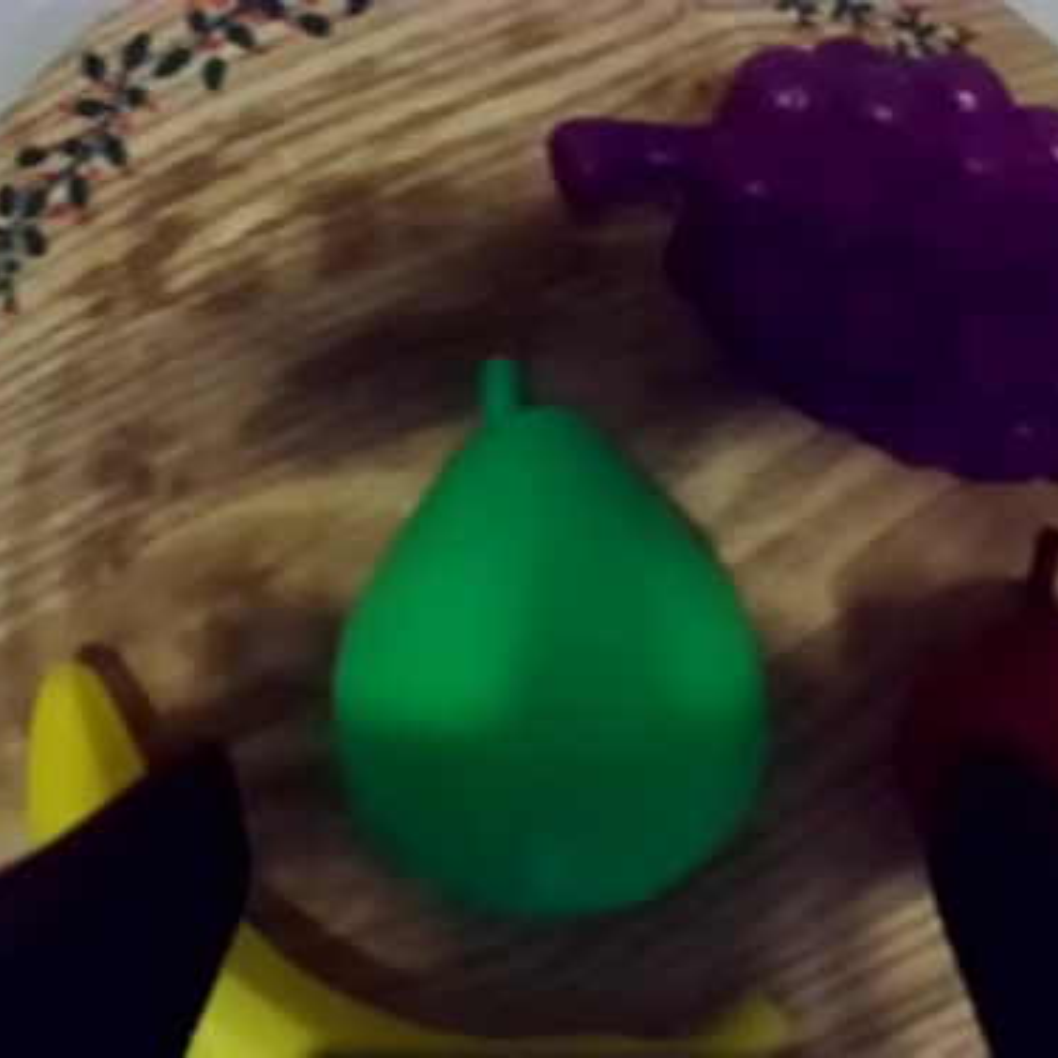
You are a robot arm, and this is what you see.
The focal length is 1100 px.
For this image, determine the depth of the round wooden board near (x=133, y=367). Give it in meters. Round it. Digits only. 0.19
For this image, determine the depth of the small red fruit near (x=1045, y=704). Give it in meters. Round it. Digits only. 0.16
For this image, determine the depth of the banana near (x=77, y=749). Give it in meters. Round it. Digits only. 0.17
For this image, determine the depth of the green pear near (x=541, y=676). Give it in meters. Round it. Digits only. 0.15
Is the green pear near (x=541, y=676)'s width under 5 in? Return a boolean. True
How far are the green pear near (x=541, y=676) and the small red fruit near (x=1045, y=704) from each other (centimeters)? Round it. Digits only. 8
